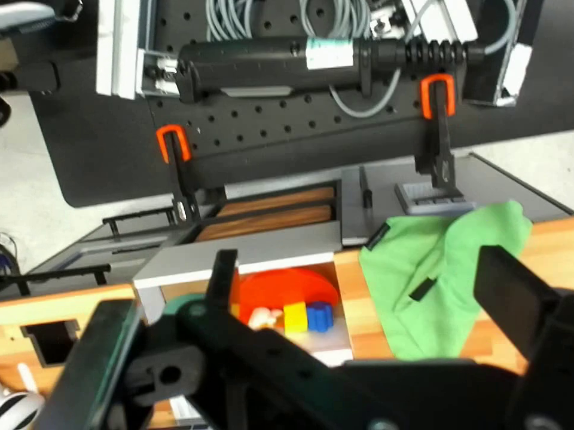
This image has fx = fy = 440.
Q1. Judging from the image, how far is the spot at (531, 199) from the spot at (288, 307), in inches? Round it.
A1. Best guess: 17 inches.

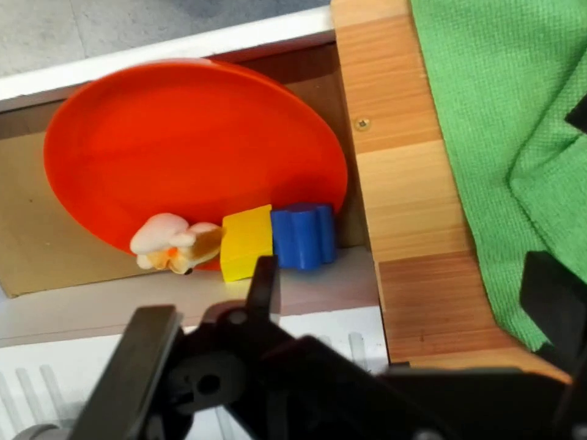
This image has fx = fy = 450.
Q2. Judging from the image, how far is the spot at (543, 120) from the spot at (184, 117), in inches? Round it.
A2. Best guess: 8 inches.

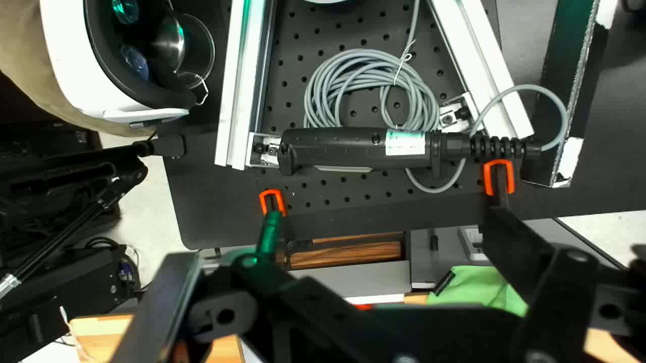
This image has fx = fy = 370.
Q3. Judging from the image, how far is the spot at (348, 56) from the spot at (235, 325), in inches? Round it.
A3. Best guess: 14 inches.

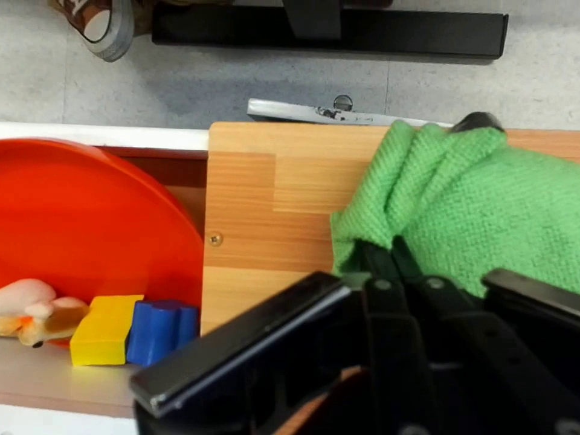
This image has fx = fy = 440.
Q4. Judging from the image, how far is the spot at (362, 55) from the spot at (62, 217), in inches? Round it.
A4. Best guess: 24 inches.

